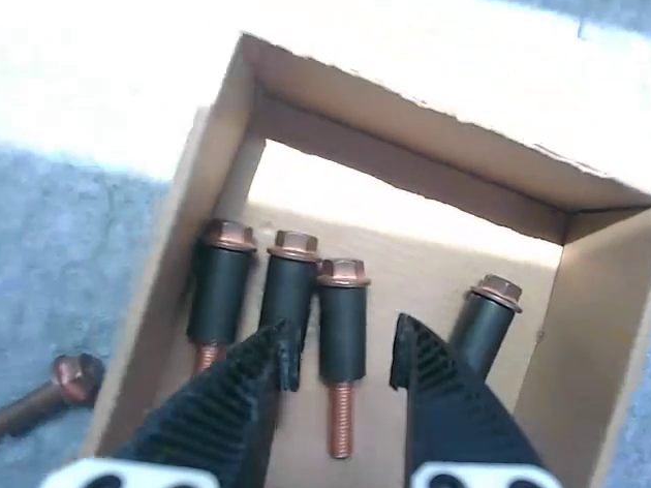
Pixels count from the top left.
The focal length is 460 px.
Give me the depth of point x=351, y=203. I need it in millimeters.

185

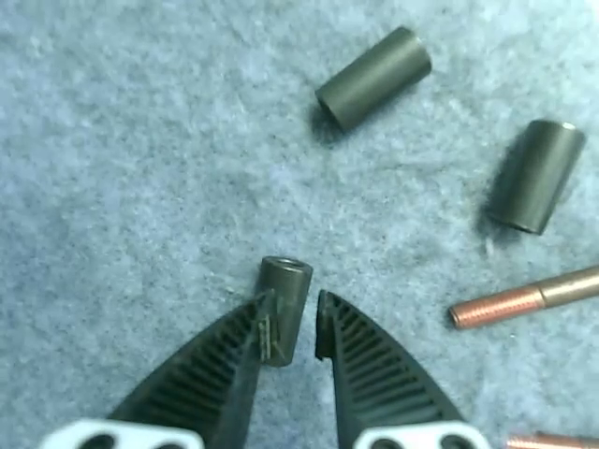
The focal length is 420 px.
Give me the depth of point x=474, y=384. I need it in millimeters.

153

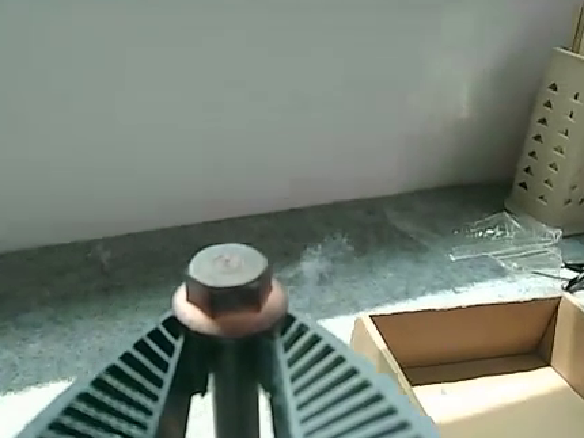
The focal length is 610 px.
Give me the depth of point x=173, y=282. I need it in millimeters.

456

